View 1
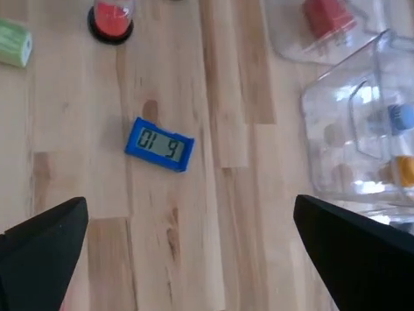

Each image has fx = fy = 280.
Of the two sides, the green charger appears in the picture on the left.
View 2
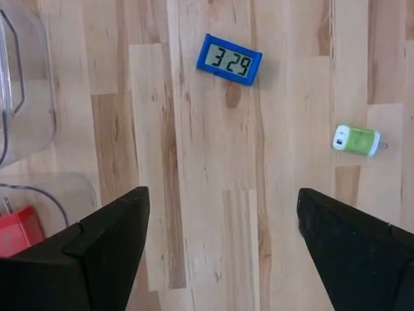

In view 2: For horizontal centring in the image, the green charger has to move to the left.
